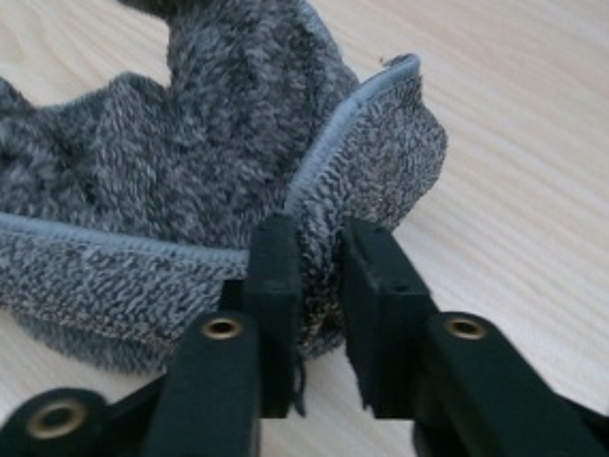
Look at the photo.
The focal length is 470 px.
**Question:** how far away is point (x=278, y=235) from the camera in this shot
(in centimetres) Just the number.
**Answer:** 9.2

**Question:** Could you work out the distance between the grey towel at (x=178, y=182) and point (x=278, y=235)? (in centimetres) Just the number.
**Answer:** 8.4

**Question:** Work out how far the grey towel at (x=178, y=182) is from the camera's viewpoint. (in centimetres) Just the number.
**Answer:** 16.4

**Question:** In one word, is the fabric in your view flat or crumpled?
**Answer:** Crumpled

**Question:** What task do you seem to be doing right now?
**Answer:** Gripping or handling a cloth

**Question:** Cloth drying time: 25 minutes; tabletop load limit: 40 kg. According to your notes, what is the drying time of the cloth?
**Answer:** 25 minutes

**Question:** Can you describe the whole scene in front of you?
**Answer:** A fuzzy grey cloth with a lighter blue-grey stitched edge lies crumpled on a pale wood-grain surface. My two black gripper fingers reach in from the bottom of the view, with part of the cloth between their tips.

